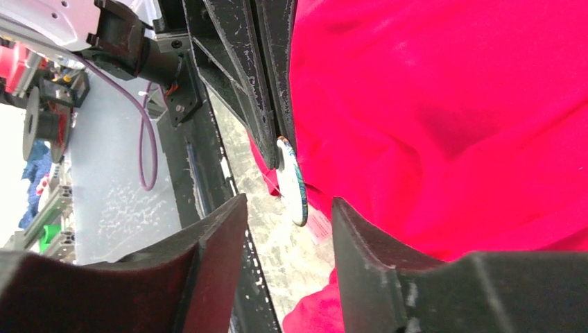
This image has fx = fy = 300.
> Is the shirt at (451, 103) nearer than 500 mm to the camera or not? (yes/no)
Yes.
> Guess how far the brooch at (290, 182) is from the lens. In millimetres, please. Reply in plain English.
The brooch at (290, 182) lies at roughly 138 mm from the camera.
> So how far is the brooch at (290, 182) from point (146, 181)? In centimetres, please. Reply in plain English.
A string stretched from the brooch at (290, 182) to point (146, 181) would measure 46.3 cm.
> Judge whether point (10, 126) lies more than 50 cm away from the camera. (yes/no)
Yes.
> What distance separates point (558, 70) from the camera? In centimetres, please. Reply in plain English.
Point (558, 70) has a depth from the camera of 21.0 cm.
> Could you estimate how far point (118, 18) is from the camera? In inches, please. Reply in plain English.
The range from the camera to point (118, 18) is 15.6 in.
